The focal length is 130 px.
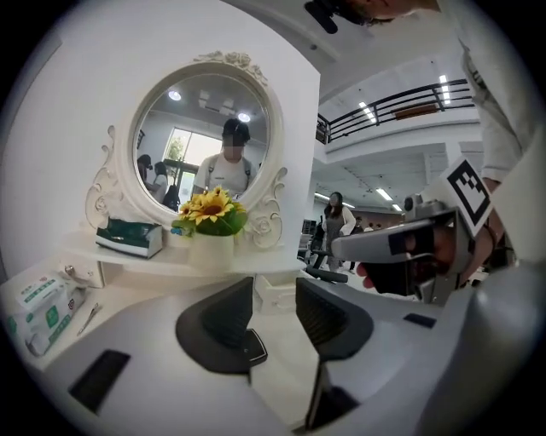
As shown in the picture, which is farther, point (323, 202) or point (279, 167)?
point (323, 202)

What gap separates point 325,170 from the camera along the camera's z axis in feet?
10.89

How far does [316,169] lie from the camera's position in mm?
3308

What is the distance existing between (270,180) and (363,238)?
0.37 meters

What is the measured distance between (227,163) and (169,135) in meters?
0.22

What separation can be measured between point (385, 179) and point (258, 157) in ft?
14.07

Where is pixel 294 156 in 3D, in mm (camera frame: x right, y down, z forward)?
(87, -267, 530)

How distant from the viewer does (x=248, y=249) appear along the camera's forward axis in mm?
426

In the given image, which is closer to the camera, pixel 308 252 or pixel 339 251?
pixel 339 251

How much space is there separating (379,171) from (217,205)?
4051mm

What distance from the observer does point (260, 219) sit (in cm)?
42.9

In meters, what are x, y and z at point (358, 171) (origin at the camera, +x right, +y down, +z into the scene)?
(2.362, -1.288, 3.153)

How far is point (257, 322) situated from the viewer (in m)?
0.23

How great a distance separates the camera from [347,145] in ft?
7.38

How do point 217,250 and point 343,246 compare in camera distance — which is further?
point 217,250

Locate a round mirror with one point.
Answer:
(205, 144)

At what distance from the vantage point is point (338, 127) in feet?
9.00

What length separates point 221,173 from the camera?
39.8cm
